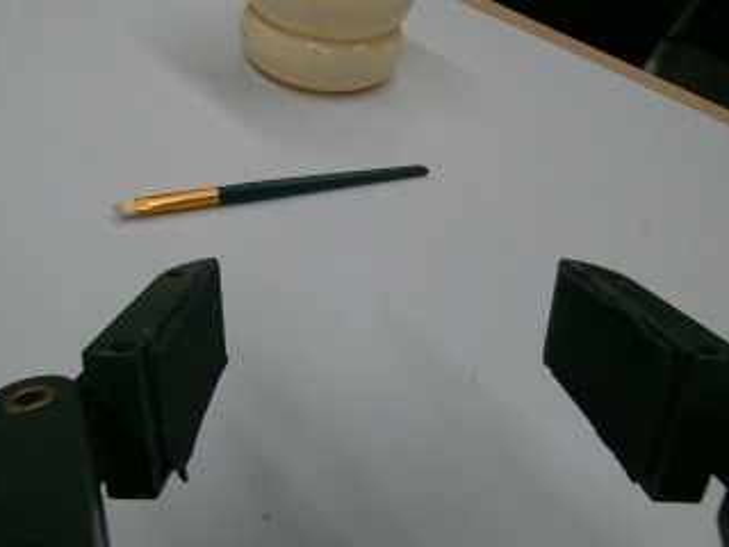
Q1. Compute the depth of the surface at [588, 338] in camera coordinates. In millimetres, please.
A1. 89

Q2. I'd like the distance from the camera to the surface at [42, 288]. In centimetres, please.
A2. 17.9

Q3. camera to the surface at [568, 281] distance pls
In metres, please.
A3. 0.095

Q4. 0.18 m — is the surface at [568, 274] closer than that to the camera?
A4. Yes.

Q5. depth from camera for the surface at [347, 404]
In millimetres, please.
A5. 171

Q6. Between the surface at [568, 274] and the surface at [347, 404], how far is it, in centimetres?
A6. 9.8

